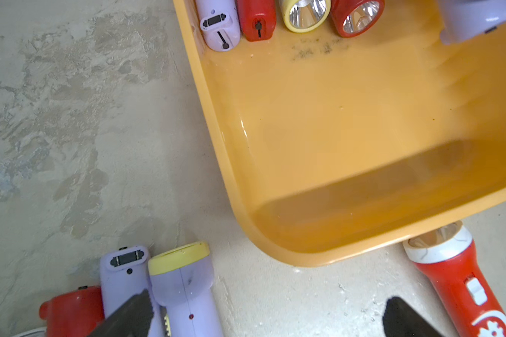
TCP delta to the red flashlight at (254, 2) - 1.5cm left; 11.0cm up; 20.4cm forward
